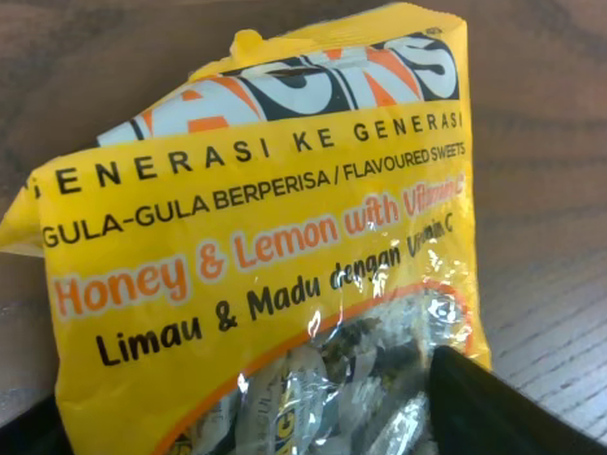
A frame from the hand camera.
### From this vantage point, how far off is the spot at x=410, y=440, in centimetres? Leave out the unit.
8.6

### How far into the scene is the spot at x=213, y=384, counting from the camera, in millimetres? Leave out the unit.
63

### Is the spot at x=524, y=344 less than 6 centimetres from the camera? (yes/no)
No.

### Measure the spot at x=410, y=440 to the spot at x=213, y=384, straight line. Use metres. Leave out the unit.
0.046

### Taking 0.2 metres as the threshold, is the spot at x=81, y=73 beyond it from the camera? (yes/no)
No.

